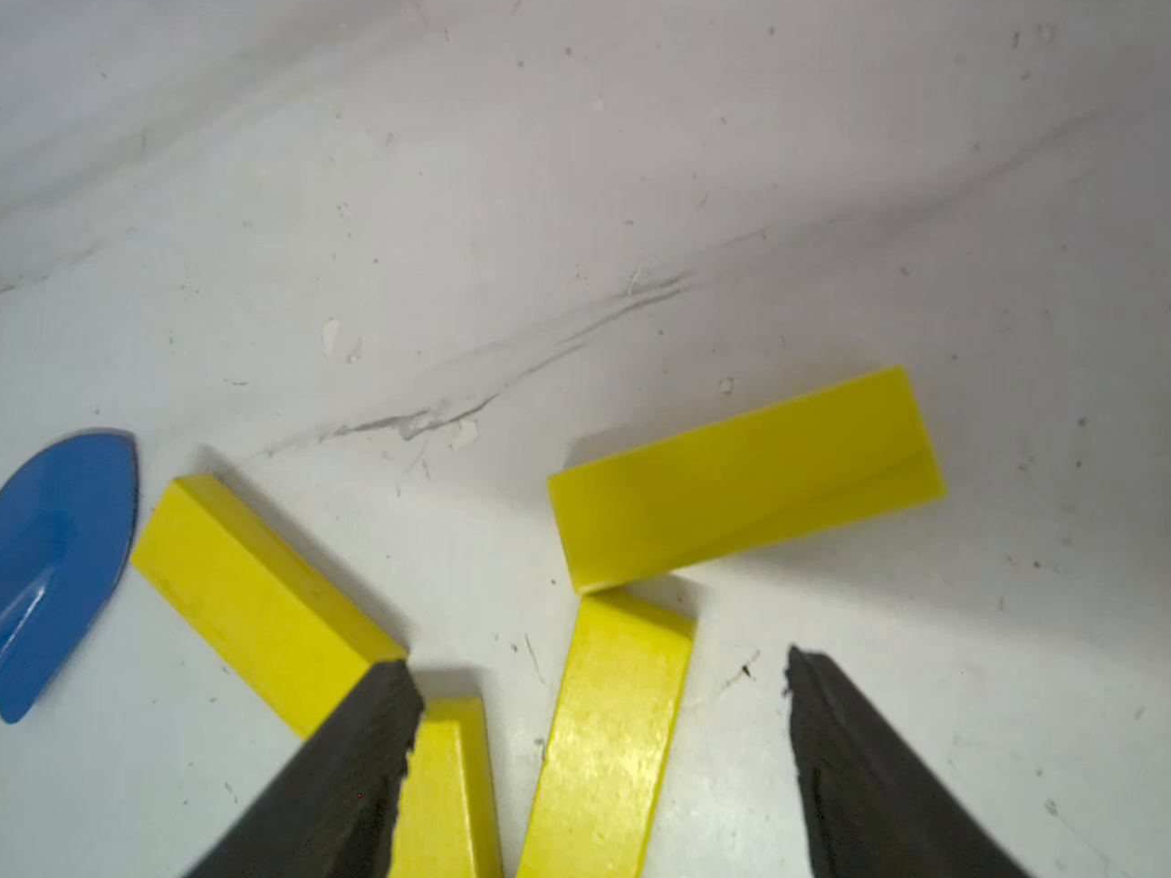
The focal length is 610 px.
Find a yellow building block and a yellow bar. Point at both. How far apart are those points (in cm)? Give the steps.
Yellow building block: at (824, 460), depth ≈ 14.4 cm
Yellow bar: at (444, 837), depth ≈ 15.9 cm
Offset in the image plane ≈ 13.3 cm
Depth offset = 15.9 - 14.4 = 1.5 cm
Straight-line distance = √(offset in the image plane² + depth offset²) = √(13.3² + 1.5²) = 13.4 cm
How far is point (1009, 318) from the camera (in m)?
0.149
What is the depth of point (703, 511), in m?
0.150
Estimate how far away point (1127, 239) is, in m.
0.144
